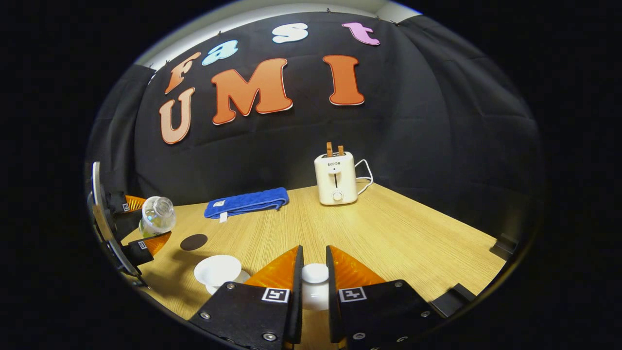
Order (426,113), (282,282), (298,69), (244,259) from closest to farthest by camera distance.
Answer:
(282,282) → (244,259) → (426,113) → (298,69)

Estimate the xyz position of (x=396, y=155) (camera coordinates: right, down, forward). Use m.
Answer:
(0.448, -0.142, 0.727)

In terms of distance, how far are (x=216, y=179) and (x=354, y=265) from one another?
32.06 inches

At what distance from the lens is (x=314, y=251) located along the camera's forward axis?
0.952 ft

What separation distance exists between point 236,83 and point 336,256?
0.859m

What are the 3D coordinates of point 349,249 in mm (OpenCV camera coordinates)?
(75, 157, 274)

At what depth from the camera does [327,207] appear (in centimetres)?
52.5

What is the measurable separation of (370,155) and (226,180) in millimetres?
765

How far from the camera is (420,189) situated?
66.1 cm

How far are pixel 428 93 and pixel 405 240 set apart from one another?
0.755 meters

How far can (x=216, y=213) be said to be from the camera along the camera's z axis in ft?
1.783

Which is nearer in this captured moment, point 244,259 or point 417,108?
point 244,259

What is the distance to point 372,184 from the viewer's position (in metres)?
0.687

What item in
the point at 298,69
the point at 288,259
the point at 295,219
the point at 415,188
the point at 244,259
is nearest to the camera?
the point at 288,259

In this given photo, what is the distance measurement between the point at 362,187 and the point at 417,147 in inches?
14.53

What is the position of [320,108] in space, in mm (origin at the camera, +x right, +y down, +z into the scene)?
(44, -378, 670)

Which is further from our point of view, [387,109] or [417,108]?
[387,109]

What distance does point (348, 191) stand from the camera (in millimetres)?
504

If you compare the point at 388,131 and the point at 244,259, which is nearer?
the point at 244,259

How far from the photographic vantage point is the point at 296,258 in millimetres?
118

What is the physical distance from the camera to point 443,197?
56.3 cm

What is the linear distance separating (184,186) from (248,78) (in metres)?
0.753

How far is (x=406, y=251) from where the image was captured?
220mm
